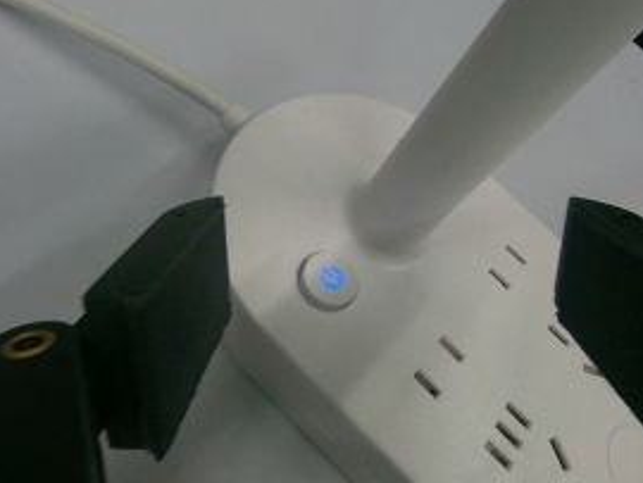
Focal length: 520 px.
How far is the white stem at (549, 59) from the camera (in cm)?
9.8
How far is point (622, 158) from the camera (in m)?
0.274
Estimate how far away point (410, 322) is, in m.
0.139
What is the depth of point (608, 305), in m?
0.083
